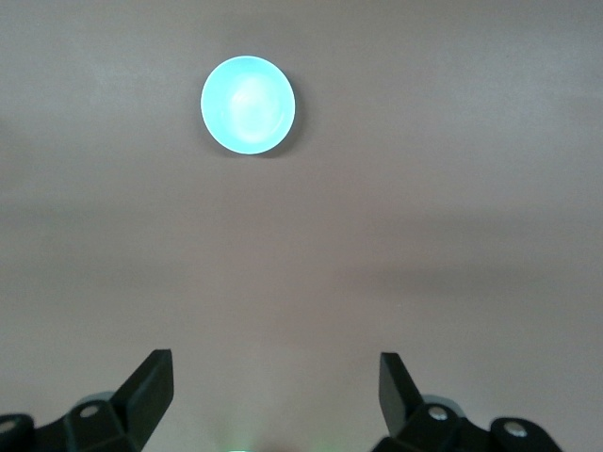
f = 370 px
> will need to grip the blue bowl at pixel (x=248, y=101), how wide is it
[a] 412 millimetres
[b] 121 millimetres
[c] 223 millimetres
b
